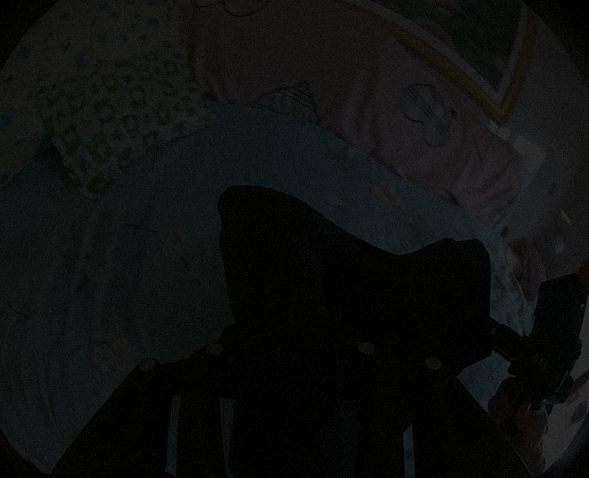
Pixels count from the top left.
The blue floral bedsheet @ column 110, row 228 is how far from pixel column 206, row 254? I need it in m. 0.134
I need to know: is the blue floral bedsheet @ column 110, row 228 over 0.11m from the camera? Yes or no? yes
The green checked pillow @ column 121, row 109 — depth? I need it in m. 0.245
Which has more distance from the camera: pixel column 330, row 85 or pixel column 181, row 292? pixel column 330, row 85
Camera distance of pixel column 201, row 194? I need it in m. 0.308
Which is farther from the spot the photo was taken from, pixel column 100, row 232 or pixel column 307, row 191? pixel column 307, row 191
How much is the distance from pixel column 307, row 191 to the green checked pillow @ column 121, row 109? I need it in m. 0.367
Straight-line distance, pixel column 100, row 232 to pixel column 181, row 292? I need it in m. 0.137
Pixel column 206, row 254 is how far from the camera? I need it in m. 0.250
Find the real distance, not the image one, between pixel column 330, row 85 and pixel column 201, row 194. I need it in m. 0.417
